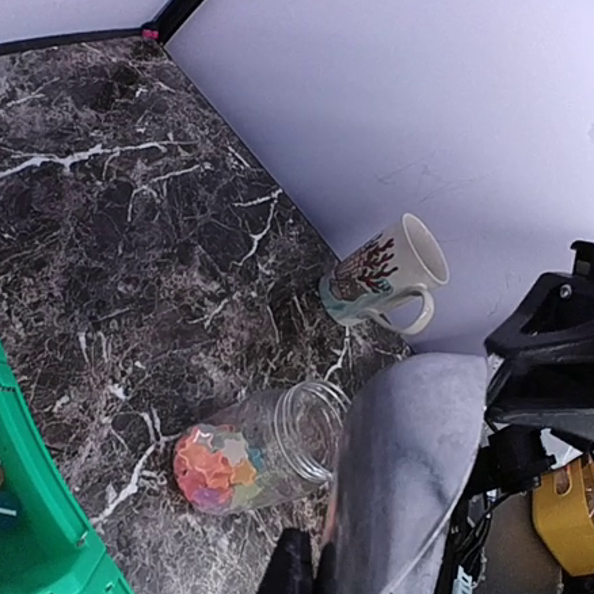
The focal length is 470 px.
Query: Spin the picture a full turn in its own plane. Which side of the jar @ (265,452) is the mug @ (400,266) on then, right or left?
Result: right
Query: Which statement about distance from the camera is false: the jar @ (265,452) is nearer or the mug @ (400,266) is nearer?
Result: the mug is nearer
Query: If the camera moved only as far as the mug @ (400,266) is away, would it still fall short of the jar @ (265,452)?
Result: no
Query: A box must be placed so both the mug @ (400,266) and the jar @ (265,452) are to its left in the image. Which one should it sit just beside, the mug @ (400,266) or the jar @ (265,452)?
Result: the mug
